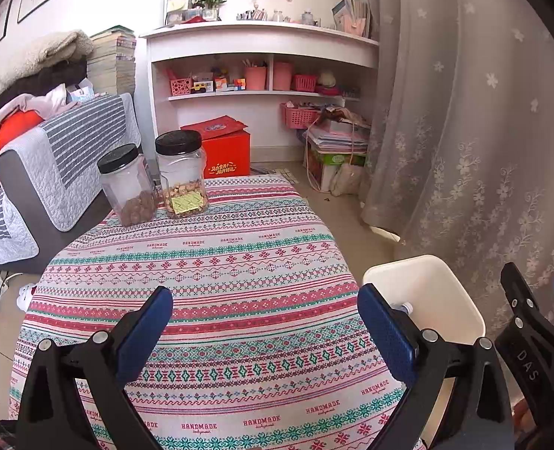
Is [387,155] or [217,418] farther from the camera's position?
[387,155]

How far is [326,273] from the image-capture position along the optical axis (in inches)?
14.37

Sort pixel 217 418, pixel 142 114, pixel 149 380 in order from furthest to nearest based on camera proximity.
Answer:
pixel 142 114 → pixel 149 380 → pixel 217 418

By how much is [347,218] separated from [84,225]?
99.8cm

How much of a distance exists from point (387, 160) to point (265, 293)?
64.3cm

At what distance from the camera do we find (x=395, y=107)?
609mm

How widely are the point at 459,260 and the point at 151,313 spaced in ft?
2.46

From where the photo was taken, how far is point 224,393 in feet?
0.68

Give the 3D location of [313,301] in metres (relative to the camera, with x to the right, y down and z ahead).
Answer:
(0.054, 0.113, 0.322)

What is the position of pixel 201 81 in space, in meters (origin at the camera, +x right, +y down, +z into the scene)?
(-0.343, -0.669, 0.877)

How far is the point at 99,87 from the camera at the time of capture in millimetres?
639

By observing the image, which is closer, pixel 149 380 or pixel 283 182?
pixel 149 380

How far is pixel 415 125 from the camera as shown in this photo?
0.59m

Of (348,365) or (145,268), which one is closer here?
(348,365)

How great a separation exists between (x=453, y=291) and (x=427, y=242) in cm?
26.0

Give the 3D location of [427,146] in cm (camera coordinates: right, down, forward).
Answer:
(49.5, -25.3, 60.2)

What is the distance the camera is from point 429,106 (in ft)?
1.73

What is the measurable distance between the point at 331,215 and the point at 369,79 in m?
0.71

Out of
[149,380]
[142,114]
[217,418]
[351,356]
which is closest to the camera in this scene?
[217,418]

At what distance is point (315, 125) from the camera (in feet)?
3.23

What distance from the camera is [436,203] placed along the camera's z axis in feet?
1.70

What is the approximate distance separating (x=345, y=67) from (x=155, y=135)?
97.5cm

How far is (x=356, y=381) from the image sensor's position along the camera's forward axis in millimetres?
223
